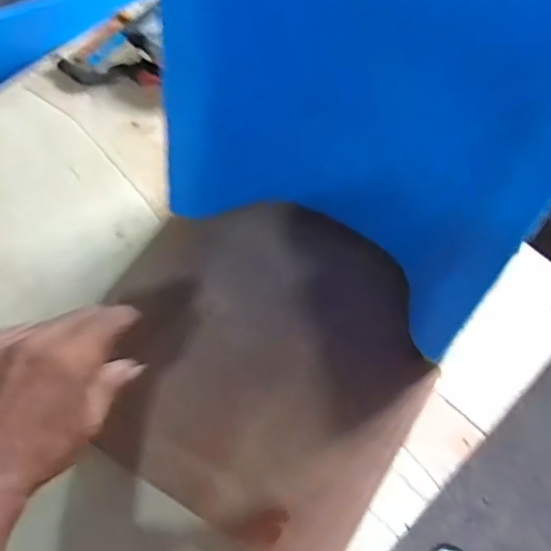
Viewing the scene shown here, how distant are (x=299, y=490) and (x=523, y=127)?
530 millimetres

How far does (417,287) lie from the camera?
0.85m

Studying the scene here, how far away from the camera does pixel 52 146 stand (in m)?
1.12

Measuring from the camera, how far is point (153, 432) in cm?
85.0

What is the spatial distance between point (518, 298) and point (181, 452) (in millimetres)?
577

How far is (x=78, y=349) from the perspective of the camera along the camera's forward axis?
1.267 feet

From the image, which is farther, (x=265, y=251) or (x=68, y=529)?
(x=265, y=251)

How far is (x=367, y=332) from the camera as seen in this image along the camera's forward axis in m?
0.91

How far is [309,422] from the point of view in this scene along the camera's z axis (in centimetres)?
87.5

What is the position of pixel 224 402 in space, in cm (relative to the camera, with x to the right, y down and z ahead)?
(-7.0, 17.7, 86.8)

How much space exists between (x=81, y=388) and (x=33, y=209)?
743mm

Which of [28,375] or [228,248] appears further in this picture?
[228,248]

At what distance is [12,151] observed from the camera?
1114 millimetres

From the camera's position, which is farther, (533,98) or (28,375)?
(533,98)

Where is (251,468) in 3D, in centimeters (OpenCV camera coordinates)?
(-3.2, 26.1, 83.7)

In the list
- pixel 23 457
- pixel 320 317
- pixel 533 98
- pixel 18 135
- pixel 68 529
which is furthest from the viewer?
pixel 18 135

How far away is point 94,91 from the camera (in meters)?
1.16

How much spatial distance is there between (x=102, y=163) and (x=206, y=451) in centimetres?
53.1

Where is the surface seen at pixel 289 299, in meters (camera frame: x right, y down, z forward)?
(0.022, 0.039, 0.941)

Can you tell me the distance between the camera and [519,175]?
0.65m

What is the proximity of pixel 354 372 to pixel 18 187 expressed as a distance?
0.63 metres

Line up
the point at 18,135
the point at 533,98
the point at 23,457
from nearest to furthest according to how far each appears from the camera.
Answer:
the point at 23,457 < the point at 533,98 < the point at 18,135

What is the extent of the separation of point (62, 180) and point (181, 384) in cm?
43.5
